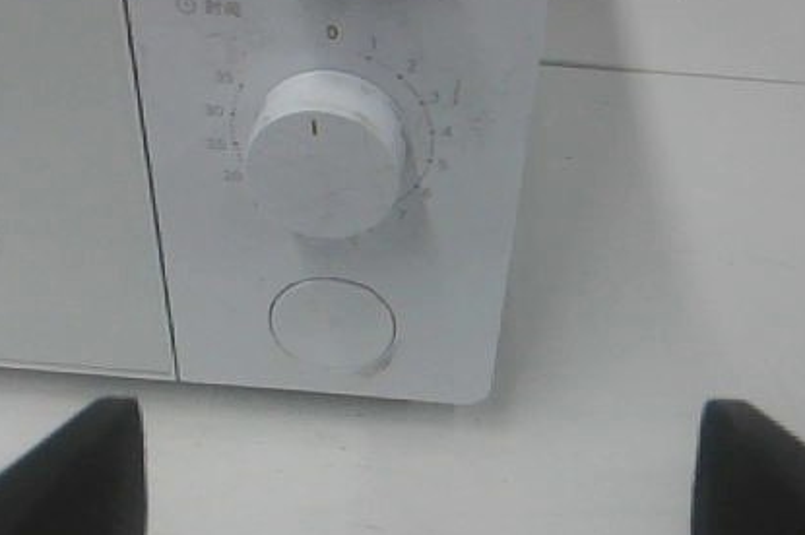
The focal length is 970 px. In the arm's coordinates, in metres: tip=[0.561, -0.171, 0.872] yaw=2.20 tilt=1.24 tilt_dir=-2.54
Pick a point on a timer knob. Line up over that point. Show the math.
Timer knob: pixel (322, 154)
Where the gripper would land: below the image
Error right in the image ≈ -0.018 m
Error up in the image ≈ 0.102 m
Image right, in the arm's axes = (cos(yaw), sin(yaw)) = (cos(2.20), sin(2.20)) = (-0.589, 0.808)
Image up, in the arm's axes = (-sin(yaw), cos(yaw)) = (-0.808, -0.589)
Move = error right * image right + error up * image up = -0.018 * (-0.589, 0.808) + 0.102 * (-0.808, -0.589) = (-0.072, -0.075) m
Target = tip + move = (0.561, -0.171) + (-0.072, -0.075) = (0.489, -0.246) m
Length of the move = sqrt((-0.072)^2 + (-0.075)^2) = 0.104 m
Lined up already (within 0.02 m)? 0.104 >= 0.02, so no
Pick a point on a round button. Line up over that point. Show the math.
Round button: pixel (334, 324)
Where the gripper would land: below the image
Error right in the image ≈ -0.013 m
Error up in the image ≈ 0.117 m
Image right, in the arm's axes = (cos(yaw), sin(yaw)) = (cos(2.20), sin(2.20)) = (-0.589, 0.808)
Image up, in the arm's axes = (-sin(yaw), cos(yaw)) = (-0.808, -0.589)
Move = error right * image right + error up * image up = -0.013 * (-0.589, 0.808) + 0.117 * (-0.808, -0.589) = (-0.087, -0.079) m
Target = tip + move = (0.561, -0.171) + (-0.087, -0.079) = (0.474, -0.250) m
Length of the move = sqrt((-0.087)^2 + (-0.079)^2) = 0.118 m
Lined up already (within 0.02 m)? 0.118 >= 0.02, so no
